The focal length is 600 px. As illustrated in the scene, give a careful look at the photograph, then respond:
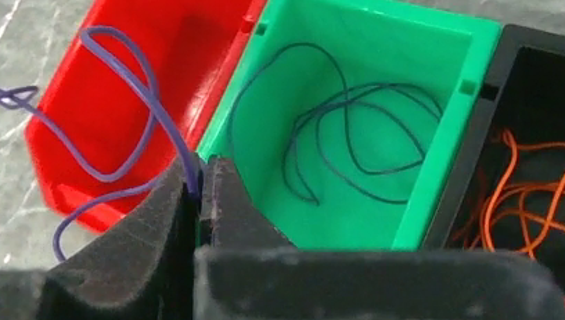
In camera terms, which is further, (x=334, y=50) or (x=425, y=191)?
(x=334, y=50)

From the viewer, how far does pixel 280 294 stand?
34mm

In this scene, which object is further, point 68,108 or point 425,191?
point 68,108

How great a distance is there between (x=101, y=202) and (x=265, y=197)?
0.337 feet

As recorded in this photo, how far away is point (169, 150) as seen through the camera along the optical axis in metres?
0.414

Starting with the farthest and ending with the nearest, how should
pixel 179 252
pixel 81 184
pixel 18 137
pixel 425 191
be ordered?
1. pixel 18 137
2. pixel 81 184
3. pixel 425 191
4. pixel 179 252

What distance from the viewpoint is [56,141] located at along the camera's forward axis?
0.376 meters

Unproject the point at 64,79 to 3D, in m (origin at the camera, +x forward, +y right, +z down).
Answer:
(0.364, -0.137, -0.050)

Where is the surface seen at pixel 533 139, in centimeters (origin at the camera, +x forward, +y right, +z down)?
(33.4, 13.4, -1.2)

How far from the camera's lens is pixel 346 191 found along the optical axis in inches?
14.29

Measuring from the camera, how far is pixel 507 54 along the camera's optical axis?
27.4 cm

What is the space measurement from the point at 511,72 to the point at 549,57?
17 millimetres

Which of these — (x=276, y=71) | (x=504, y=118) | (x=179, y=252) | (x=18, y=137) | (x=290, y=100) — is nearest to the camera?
(x=179, y=252)

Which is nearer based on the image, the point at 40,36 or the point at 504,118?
the point at 504,118

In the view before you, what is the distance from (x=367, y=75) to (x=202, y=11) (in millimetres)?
127

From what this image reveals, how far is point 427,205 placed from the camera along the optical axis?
0.270 metres

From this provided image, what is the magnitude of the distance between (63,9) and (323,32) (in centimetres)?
26.1

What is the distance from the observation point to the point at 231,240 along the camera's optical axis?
9.2 centimetres

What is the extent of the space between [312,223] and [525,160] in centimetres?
12.2

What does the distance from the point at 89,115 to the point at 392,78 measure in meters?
0.199

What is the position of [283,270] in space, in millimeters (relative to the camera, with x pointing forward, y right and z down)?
(35, 0, 6)

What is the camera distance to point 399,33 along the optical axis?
1.025 feet

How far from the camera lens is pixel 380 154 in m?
0.362
